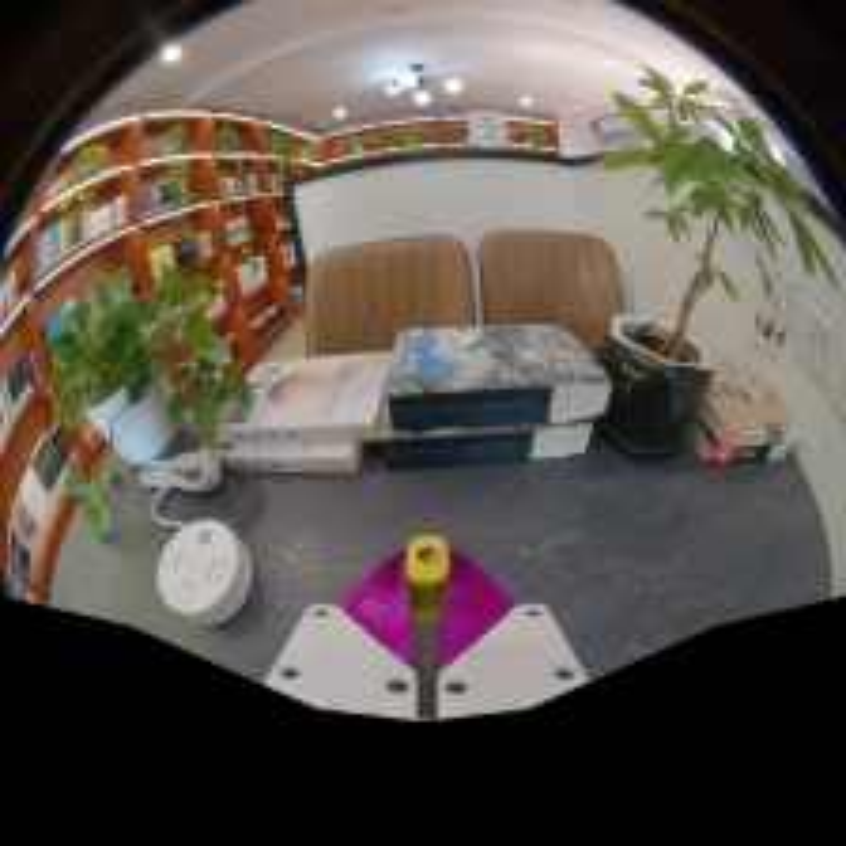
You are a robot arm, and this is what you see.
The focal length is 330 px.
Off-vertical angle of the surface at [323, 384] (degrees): 88
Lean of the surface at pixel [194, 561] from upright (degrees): 89
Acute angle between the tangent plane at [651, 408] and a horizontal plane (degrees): 90
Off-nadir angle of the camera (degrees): 51
